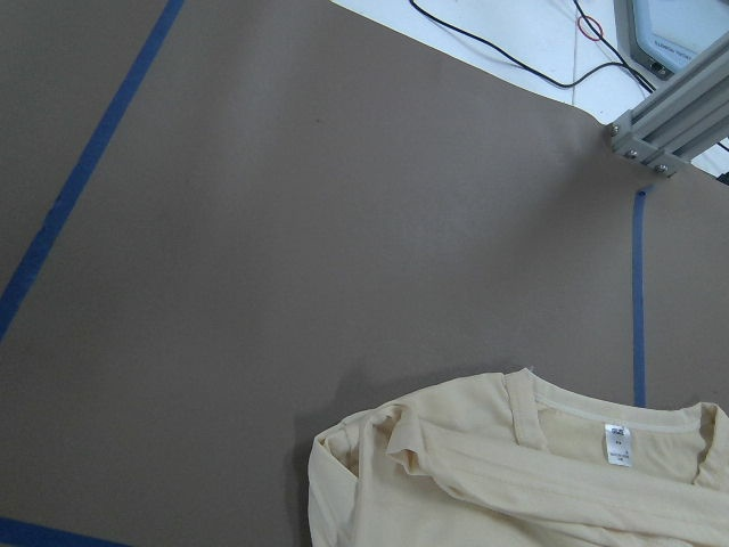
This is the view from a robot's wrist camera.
[request] Give the depth of the spot at pixel [162, 99] relative to the camera. (in mm) Use a full sentence.
[reply] From where the picture was taken, the spot at pixel [162, 99] is about 342 mm away.
[request] How far is the spot at pixel [366, 507] from me, looking through this camera in mm? Use a full sentence.
[reply] Relative to the camera, the spot at pixel [366, 507] sits at a depth of 287 mm.
[request] the camera and the spot at pixel [236, 476] more than 130 mm apart? (Y/N)
[reply] Y
[request] Is the spot at pixel [253, 430] more distant from the camera than 450 mm? (Y/N)
[reply] N
[request] Measure how far the spot at pixel [404, 106] and the spot at pixel [253, 430] are from each other. (in mm) Use a full sentence.
[reply] The spot at pixel [253, 430] lies at a distance from the spot at pixel [404, 106] of about 263 mm.
[request] I need to know if the spot at pixel [224, 154] is closer than 200 mm to the camera. (Y/N)
[reply] N
